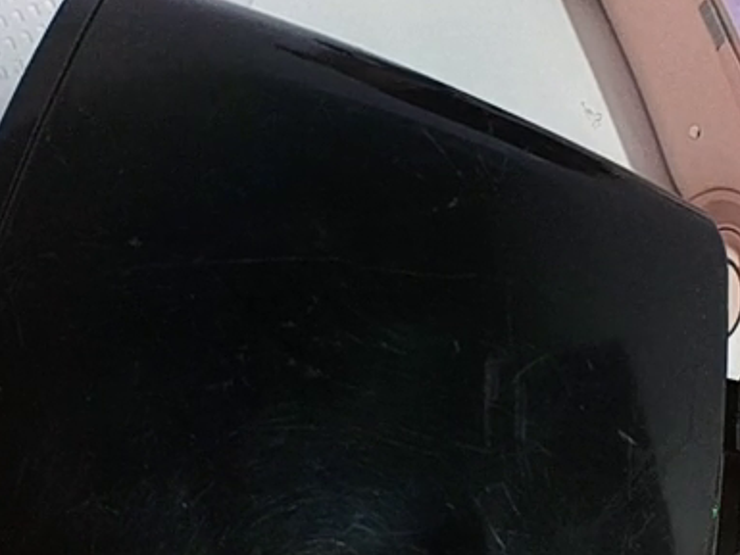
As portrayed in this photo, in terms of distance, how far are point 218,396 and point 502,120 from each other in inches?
3.70

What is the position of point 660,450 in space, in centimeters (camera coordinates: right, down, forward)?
(7.2, 4.2, 14.8)

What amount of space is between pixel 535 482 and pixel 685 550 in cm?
5.3

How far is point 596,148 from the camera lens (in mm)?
424

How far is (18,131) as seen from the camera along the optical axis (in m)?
0.109

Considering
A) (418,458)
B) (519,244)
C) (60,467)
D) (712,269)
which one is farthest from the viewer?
(712,269)

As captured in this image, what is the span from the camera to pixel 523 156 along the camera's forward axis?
15.4cm

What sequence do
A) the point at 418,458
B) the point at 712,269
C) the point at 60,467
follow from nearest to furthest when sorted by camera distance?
the point at 60,467, the point at 418,458, the point at 712,269

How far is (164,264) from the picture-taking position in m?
0.114

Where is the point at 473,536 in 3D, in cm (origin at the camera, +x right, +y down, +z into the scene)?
(2.0, 5.1, 12.2)

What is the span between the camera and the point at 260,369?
0.379 feet

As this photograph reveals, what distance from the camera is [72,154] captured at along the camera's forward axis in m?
0.112

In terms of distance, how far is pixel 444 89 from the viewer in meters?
0.152

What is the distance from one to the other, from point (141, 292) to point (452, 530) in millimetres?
74

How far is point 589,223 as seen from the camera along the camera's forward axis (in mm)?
157

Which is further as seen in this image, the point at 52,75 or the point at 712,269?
the point at 712,269

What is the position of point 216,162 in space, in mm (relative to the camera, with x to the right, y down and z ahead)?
(-30, -22, 124)

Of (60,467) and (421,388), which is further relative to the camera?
(421,388)

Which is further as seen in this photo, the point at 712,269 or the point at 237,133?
the point at 712,269

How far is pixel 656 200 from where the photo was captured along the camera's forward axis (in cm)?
17.0

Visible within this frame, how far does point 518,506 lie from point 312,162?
0.082 metres

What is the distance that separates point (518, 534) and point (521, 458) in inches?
0.64

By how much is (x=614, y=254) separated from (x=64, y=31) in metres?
0.136
